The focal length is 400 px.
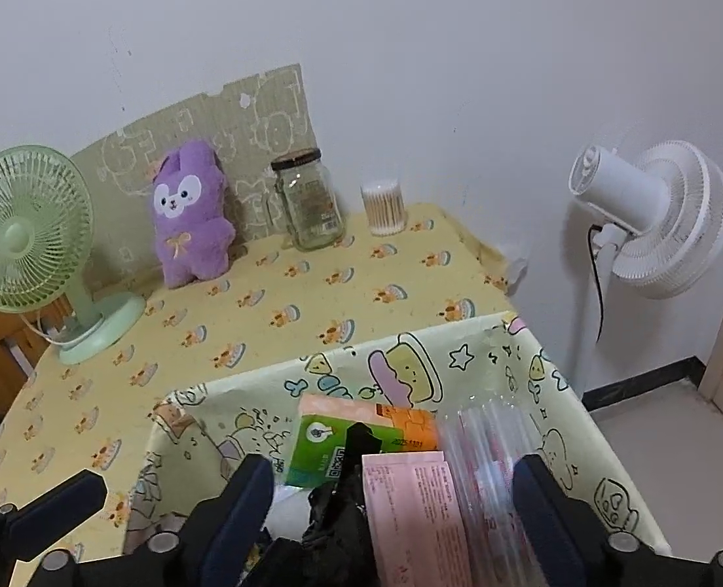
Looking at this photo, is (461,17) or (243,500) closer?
(243,500)

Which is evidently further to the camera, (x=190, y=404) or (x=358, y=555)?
(x=190, y=404)

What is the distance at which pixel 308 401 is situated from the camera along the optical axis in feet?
0.603

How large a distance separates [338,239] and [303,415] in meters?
0.452

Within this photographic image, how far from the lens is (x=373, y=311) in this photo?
41.0 cm

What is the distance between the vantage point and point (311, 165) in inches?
21.27

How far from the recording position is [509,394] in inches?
7.89

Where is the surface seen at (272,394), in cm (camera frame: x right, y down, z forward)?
(-4.6, 5.1, 20.0)

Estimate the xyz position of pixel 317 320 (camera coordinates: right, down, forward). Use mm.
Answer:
(-46, 28, 421)

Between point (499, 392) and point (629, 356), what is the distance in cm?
99.4

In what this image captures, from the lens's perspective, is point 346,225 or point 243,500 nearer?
point 243,500

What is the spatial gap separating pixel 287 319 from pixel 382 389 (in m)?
0.252

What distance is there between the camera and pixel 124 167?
60.5 cm

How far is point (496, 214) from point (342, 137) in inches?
12.27

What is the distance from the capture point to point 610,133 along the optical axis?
0.643 metres

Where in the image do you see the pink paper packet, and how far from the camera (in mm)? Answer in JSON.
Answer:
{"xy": [428, 548], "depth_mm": 135}

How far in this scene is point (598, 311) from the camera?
654 millimetres

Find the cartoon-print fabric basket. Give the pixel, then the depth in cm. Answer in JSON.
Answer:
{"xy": [526, 358], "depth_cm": 17.6}

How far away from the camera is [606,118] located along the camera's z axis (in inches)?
24.71
